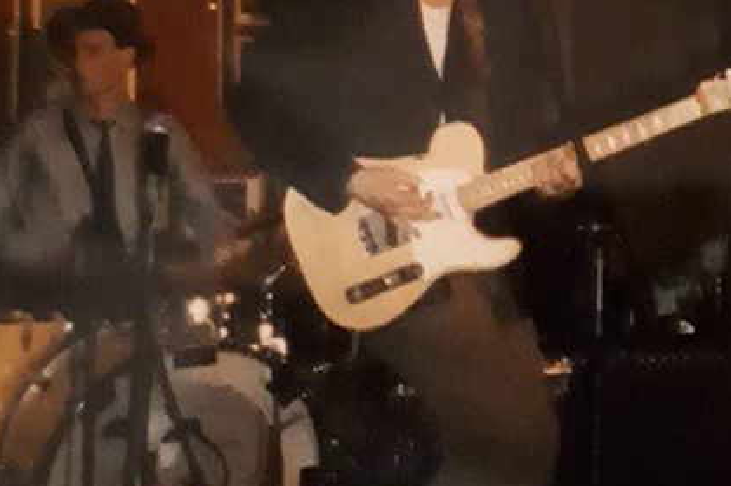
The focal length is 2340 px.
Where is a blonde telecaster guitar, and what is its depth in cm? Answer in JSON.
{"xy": [459, 190], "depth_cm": 419.5}
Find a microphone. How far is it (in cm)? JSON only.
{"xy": [155, 172], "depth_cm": 405.7}
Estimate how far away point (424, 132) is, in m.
4.197
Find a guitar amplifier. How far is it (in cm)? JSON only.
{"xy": [664, 446], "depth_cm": 435.3}
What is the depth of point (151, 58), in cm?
405.6
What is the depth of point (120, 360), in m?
4.036
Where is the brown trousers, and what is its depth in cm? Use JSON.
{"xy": [467, 483], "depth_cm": 423.4}
